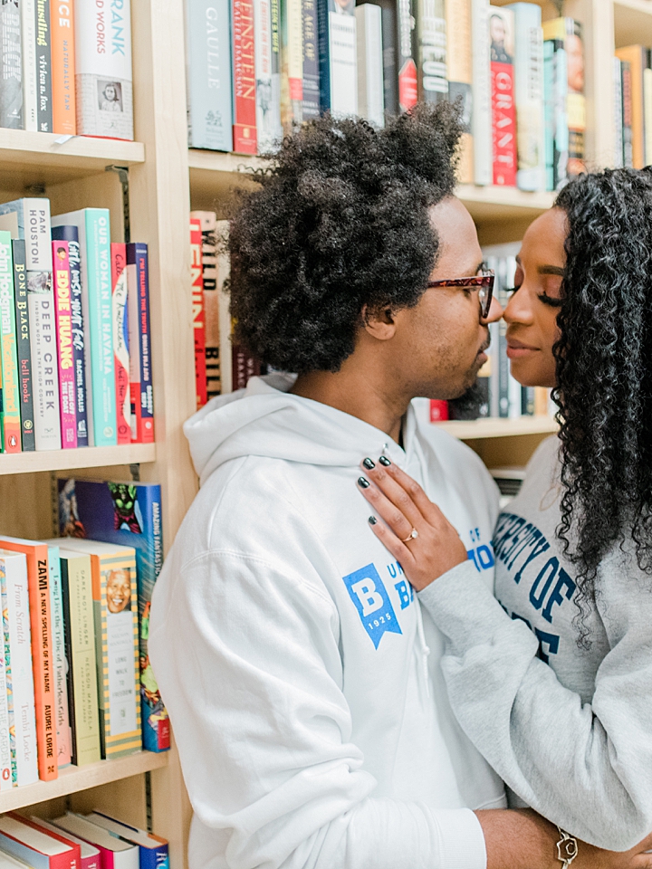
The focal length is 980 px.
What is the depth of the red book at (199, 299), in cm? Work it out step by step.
Edges: (195, 216), (202, 408)
Real size ≈ 24.2 cm
Size in pixels = √((202 - 195)² + (408 - 216)²) = 192 px
Depth = focal length × real size / size in pixels = 980 × 24.2 / 192 = 123.5 cm
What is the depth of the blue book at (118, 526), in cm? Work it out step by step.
Edges: (135, 481), (145, 749)
Real size ≈ 32.0 cm
Size in pixels = √((145 - 135)² + (749 - 481)²) = 268 px
Depth = focal length × real size / size in pixels = 980 × 32.0 / 268 = 117.0 cm
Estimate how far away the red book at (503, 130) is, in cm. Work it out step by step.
Edges: (502, 62), (504, 185)
Real size ≈ 18.3 cm
Size in pixels = √((504 - 502)² + (185 - 62)²) = 123 px
Depth = focal length × real size / size in pixels = 980 × 18.3 / 123 = 145.8 cm
